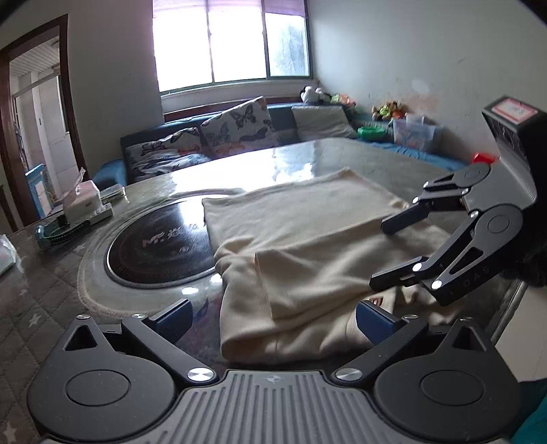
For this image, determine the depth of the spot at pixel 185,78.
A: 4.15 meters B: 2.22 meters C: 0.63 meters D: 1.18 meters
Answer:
B: 2.22 meters
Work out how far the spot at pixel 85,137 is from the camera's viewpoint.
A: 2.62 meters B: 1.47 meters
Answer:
B: 1.47 meters
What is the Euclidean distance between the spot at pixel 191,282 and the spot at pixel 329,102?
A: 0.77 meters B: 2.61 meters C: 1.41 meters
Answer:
B: 2.61 meters
